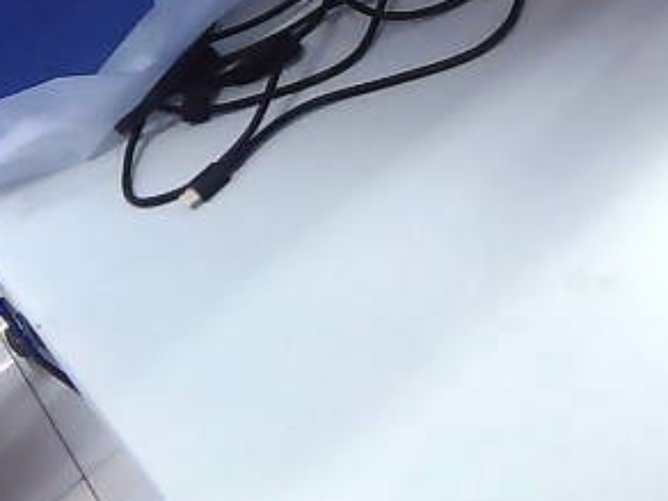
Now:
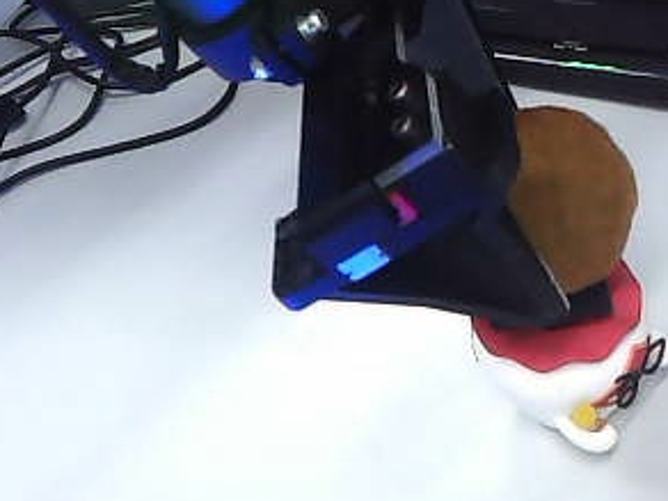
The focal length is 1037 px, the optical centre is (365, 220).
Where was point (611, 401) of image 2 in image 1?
out of view
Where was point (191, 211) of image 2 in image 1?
[468, 145]
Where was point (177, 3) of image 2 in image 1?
moved
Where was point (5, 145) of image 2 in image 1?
[281, 81]
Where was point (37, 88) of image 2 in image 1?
[313, 22]
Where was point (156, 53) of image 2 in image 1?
out of view
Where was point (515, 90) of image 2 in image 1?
out of view
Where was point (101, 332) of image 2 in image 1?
[372, 273]
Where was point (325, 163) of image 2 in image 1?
moved
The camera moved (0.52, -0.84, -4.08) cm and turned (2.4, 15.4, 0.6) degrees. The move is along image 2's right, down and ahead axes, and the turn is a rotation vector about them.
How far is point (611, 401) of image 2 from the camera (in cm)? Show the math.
In image 1: out of view, so can't triangulate
Estimated depth ~ 30.8 cm
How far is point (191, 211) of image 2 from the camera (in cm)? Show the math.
In image 1: (468, 145)
Lens distortion: small
With the camera's turn undone = (468, 145) rotated by (-2.4, -15.4, -0.6) degrees = (187, 189)
Disparity in y = 189 - 211 = -22 px
Pixels from centre = 189 - 220 = -31 px
Depth = (focal length * move down - pixels from centre * move ahead) / disparity = (1037 * (-0.84) - (-31) * (-4.08)) / (-22) = (-871.08 - 126.48) / (-22) = -997.56 / (-22) = 45.3 cm
